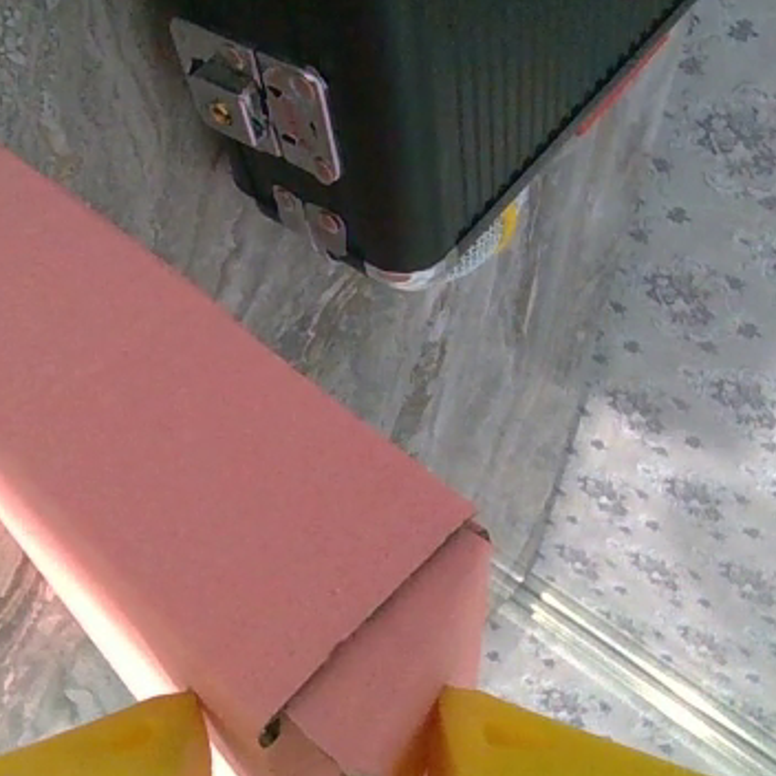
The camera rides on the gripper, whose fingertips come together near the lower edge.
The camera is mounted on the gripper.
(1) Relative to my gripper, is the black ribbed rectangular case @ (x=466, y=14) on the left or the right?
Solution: right
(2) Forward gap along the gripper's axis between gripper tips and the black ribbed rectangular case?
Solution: approximately 100 mm
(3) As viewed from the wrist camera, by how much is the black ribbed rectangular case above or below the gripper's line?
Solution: up by 70 mm
